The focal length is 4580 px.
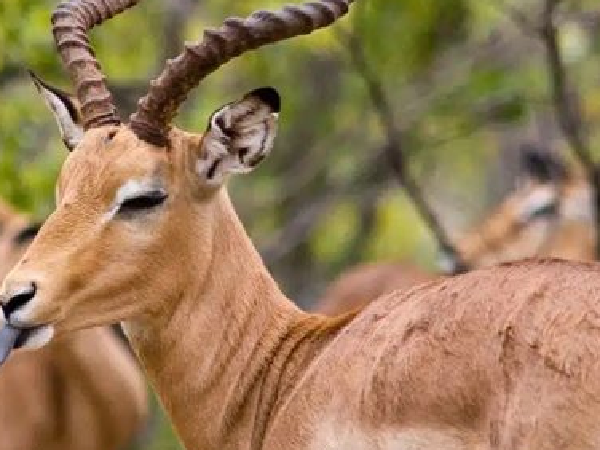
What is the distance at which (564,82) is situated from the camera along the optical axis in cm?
1746

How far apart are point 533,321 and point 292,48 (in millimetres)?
13834

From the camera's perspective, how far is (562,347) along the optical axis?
8853 millimetres

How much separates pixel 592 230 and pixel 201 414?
12332 mm

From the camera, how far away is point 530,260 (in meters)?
9.71

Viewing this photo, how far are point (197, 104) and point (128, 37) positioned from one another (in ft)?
7.87

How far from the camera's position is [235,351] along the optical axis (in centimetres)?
1106

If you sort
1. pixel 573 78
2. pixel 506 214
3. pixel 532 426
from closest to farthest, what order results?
pixel 532 426, pixel 506 214, pixel 573 78

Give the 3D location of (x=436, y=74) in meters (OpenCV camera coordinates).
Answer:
(0.67, -0.74, 22.52)

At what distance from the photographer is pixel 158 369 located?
11029mm

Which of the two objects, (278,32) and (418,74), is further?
(418,74)

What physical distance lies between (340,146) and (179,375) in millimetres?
12258

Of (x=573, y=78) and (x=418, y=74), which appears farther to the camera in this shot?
(x=573, y=78)

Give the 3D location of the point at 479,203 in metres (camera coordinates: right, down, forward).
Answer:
(1.62, -0.19, 41.26)

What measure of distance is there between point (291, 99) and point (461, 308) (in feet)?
48.7

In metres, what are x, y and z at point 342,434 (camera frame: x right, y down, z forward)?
(0.09, 0.46, 9.93)

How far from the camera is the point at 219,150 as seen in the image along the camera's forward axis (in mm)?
10649

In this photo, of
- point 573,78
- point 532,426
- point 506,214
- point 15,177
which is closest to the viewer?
point 532,426

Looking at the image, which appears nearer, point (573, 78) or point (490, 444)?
point (490, 444)

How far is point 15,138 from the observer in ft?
63.0

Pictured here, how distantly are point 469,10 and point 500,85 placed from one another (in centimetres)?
220

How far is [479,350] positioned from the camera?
9.19 metres

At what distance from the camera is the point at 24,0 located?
63.7 feet
